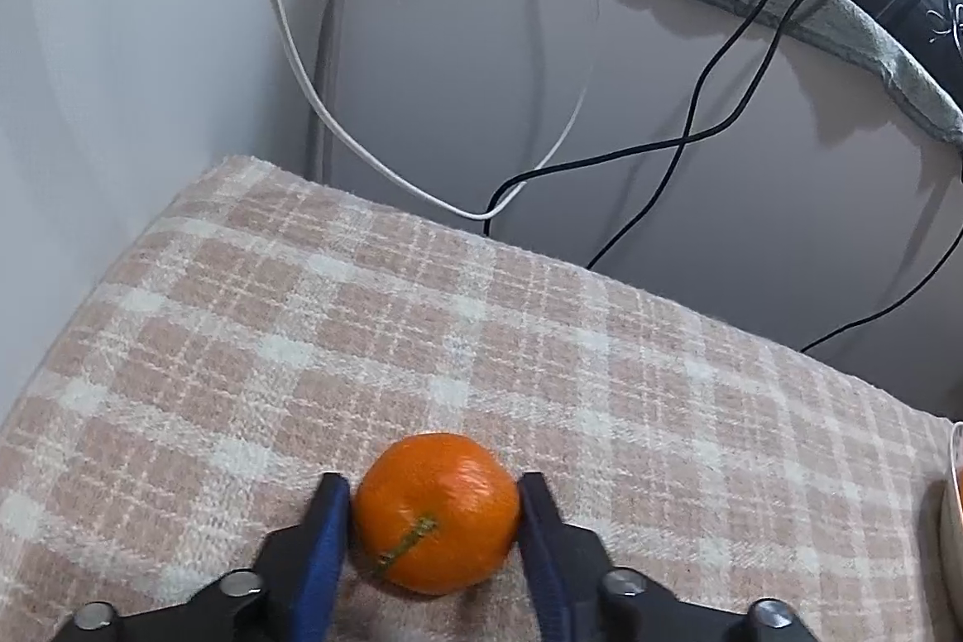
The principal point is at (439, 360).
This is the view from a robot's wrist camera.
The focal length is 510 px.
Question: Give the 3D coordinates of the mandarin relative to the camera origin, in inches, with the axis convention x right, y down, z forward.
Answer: [0.0, 1.3, 3.9]

